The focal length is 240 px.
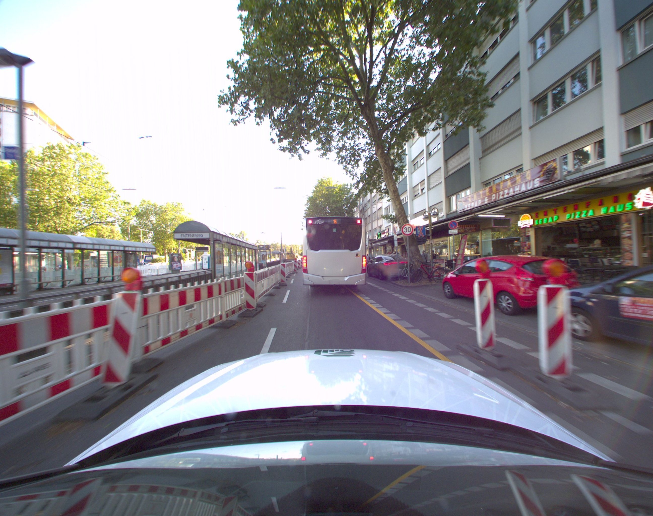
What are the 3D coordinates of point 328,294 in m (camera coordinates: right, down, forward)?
(-0.11, 1.53, 9.89)

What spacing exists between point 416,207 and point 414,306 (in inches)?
787

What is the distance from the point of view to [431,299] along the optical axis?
8.69 meters

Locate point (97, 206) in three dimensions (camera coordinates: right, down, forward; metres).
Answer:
(-34.72, -7.37, 36.33)

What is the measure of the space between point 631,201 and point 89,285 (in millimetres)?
26973

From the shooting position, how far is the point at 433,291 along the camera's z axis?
10.2 m

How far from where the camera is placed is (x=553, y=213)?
10.7 m

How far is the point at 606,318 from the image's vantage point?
384 cm

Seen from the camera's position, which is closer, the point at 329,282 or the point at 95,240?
the point at 329,282

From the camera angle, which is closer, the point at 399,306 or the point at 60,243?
the point at 399,306

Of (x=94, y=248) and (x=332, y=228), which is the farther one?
(x=94, y=248)

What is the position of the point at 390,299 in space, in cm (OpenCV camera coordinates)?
(211, 152, 871)

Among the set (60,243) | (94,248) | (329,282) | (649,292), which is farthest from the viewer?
(94,248)

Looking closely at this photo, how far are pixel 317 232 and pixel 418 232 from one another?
28.1 ft

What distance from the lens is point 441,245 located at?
23.7 metres

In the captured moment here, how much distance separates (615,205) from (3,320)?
15.3 meters

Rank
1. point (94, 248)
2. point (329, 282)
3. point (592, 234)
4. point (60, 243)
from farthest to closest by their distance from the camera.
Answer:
point (94, 248), point (592, 234), point (60, 243), point (329, 282)

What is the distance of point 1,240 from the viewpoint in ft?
33.4

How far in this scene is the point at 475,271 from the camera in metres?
7.60

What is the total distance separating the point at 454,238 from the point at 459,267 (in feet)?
40.0

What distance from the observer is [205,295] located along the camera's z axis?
5005mm

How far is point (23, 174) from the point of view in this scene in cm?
364

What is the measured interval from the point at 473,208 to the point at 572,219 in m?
3.98
